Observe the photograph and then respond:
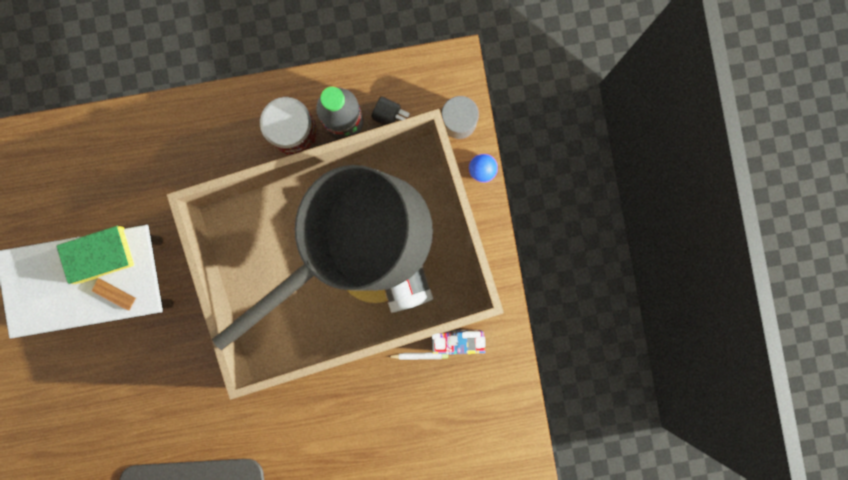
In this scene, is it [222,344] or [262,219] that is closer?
[222,344]

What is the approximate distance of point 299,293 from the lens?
1814 mm

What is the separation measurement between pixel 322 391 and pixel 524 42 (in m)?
1.17

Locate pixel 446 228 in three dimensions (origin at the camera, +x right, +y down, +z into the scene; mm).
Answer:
(35, -18, 1817)

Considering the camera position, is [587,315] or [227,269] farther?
[587,315]

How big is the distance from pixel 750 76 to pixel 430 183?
115.7 centimetres

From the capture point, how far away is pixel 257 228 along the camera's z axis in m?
1.82

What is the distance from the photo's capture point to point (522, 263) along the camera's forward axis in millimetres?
2658

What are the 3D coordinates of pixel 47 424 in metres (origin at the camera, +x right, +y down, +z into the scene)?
(-0.578, 0.283, 1.811)

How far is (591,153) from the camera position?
8.748 ft

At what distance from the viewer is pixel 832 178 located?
2.66 metres

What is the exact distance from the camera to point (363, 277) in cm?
168.3

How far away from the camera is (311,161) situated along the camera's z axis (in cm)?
170.2

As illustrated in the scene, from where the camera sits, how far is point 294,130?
5.630ft

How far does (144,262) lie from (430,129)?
46.1 centimetres

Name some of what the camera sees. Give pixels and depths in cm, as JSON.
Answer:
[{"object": "pencil", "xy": [419, 356], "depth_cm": 180.6}, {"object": "pot", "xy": [350, 239], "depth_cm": 169.4}]

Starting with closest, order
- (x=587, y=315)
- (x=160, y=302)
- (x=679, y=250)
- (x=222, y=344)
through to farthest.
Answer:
1. (x=222, y=344)
2. (x=160, y=302)
3. (x=679, y=250)
4. (x=587, y=315)

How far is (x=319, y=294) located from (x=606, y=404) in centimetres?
104.8
